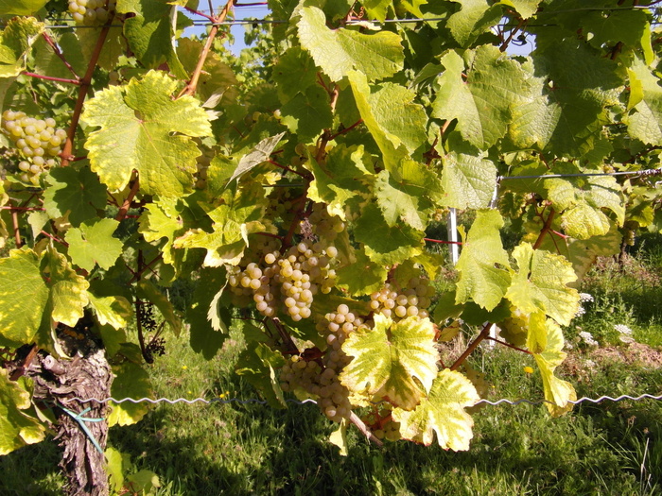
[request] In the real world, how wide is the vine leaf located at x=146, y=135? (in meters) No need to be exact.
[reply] 0.12
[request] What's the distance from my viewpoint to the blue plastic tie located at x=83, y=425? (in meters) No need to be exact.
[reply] 0.93
